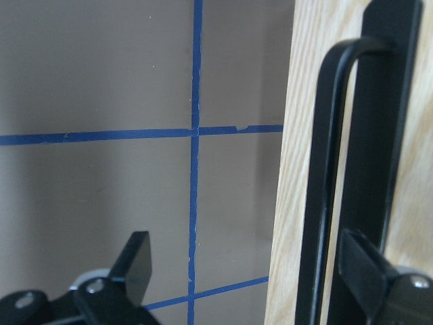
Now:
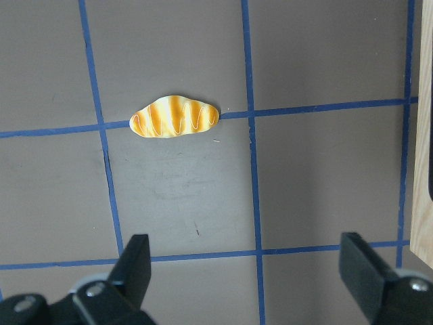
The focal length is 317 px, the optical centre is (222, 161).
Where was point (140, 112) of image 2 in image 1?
out of view
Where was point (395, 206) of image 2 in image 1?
[184, 258]
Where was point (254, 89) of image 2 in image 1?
out of view
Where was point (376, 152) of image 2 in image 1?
[158, 196]
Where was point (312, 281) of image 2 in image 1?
out of view
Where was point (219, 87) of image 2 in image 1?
out of view
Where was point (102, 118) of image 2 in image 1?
out of view
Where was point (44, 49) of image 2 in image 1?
out of view
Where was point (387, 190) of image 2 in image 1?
[174, 240]
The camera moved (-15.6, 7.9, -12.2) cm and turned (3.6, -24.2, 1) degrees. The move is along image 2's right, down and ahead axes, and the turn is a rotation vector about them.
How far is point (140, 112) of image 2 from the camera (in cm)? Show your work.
In image 1: out of view, so can't triangulate
Depth ≈ 47.1 cm
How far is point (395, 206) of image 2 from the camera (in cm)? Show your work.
In image 1: (184, 258)
Lens distortion: small
Without the rotation = (184, 258) rotated by (-3.6, 24.2, -1) degrees = (324, 285)
Shift in y = 285 − 206 = 79 px
Pixels from centre = 285 − 161 = 124 px
Depth = (focal length × move down − pixels from centre × move ahead) ÷ shift = (317 × 7.9 − 124 × (-12.2)) ÷ 79 = (2504.3 − (-1512.8)) ÷ 79 = 4017.1 ÷ 79 = 50.8 cm
